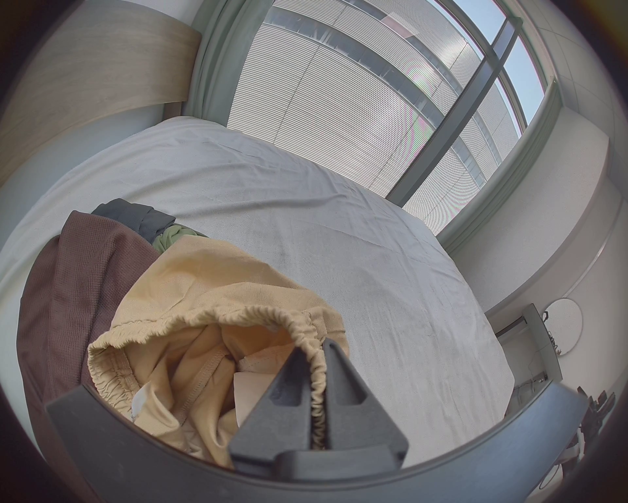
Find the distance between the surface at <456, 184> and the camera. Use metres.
I'd estimate 1.179 meters.

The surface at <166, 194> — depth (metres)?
0.272 meters, roughly.

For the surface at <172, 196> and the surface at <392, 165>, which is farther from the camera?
The surface at <392, 165> sits farther back.

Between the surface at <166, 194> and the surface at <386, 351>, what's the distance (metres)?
0.545 meters or so.

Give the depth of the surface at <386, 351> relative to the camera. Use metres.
The depth is 0.279 meters.

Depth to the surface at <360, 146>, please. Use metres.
Somewhere near 1.032 meters.

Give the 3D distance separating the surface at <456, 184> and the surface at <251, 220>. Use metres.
Estimated: 1.742 meters.

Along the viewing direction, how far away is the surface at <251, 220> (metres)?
Depth: 0.343 meters.

